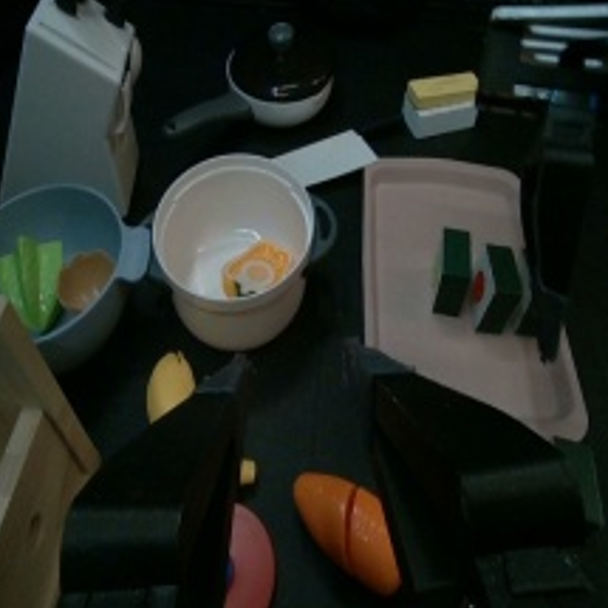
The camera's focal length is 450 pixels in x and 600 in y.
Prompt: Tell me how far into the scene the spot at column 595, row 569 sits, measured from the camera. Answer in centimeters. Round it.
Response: About 29 cm.

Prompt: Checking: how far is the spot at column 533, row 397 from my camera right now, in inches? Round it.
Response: About 14 in.

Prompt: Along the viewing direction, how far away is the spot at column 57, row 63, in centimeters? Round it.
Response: About 35 cm.

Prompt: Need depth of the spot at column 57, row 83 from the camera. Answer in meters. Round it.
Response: About 0.36 m.

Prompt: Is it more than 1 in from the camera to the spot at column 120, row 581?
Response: Yes.

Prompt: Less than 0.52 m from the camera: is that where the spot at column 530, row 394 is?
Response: Yes.

